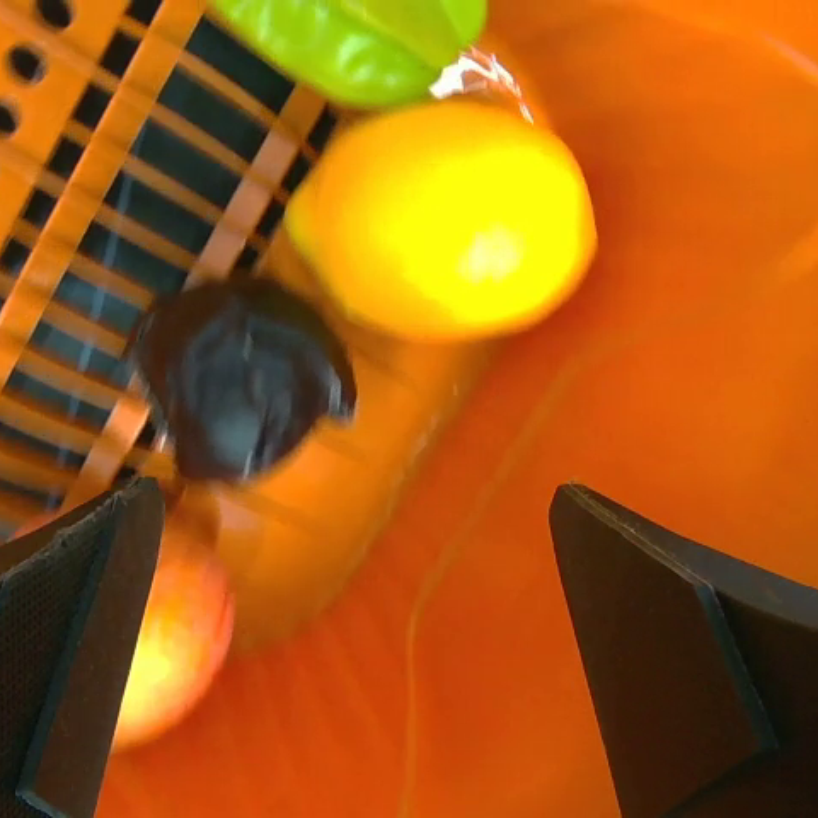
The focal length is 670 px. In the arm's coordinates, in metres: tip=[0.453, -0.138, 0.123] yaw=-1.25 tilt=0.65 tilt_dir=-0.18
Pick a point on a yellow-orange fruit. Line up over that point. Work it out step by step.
Yellow-orange fruit: at (447, 213)
Where the gripper would land: (308, 436)
Error right in the picture ≈ 0.032 m
Error up in the picture ≈ 0.060 m
Picture right, in the arm's axes = (cos(yaw), sin(yaw)) = (cos(-1.25), sin(-1.25)) = (0.315, -0.949)
Picture up, in the arm's axes = (-sin(yaw), cos(yaw)) = (0.949, 0.315)
Move = error right · picture right + error up · picture up = 0.032 · (0.315, -0.949) + 0.060 · (0.949, 0.315) = (0.067, -0.011) m
Target = tip + move = (0.453, -0.138) + (0.067, -0.011) = (0.520, -0.149) m
Distance to move = √(0.067² + (-0.011)²) = 0.068 m
Lined up before the move (within 0.02 m)? 0.068 ≥ 0.02, so no
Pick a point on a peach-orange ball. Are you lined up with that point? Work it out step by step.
Peach-orange ball: at (174, 639)
Where the gripper would land: (308, 436)
Error right in the picture ≈ -0.041 m
Error up in the picture ≈ -0.051 m
Picture right, in the arm's axes = (cos(yaw), sin(yaw)) = (cos(-1.25), sin(-1.25)) = (0.315, -0.949)
Picture up, in the arm's axes = (-sin(yaw), cos(yaw)) = (0.949, 0.315)
Move = error right · picture right + error up · picture up = -0.041 · (0.315, -0.949) + (-0.051) · (0.949, 0.315) = (-0.061, 0.023) m
Target = tip + move = (0.453, -0.138) + (-0.061, 0.023) = (0.392, -0.115) m
Distance to move = √((-0.061)² + 0.023²) = 0.065 m
Lined up (within 0.02 m)? 0.065 ≥ 0.02, so no
